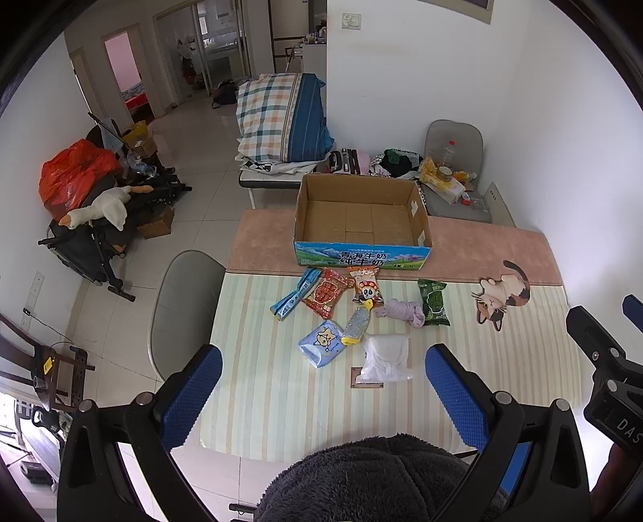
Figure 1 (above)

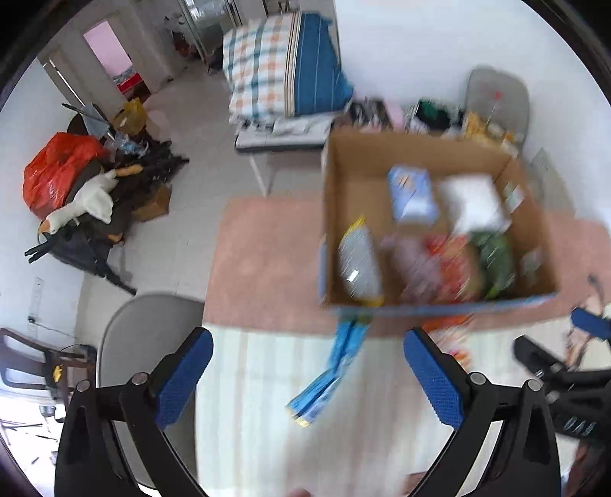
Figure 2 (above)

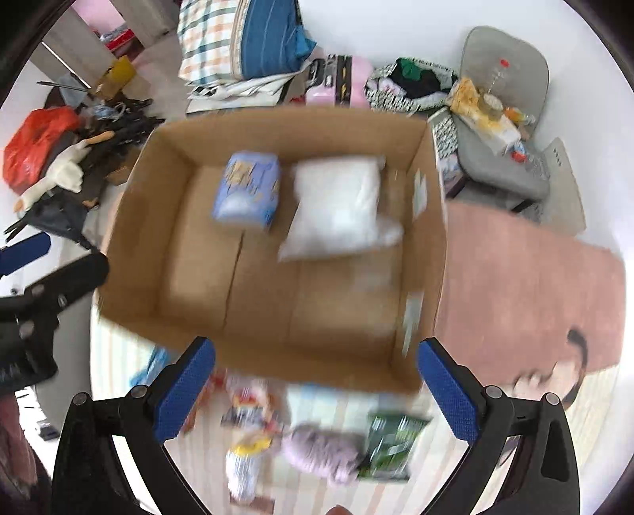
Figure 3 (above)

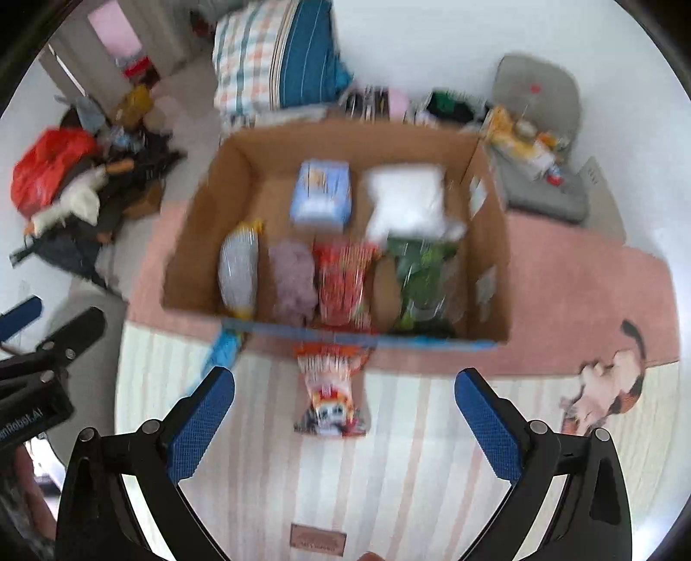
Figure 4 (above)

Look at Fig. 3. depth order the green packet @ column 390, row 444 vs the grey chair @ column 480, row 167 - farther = grey chair
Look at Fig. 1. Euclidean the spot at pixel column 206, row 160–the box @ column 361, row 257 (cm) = 222.3
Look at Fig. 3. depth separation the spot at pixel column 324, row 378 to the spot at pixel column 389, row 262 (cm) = 8.2
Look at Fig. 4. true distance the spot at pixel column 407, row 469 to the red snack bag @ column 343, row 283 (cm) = 23.0
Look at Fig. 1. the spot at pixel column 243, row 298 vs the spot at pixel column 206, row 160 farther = spot at pixel column 206, row 160
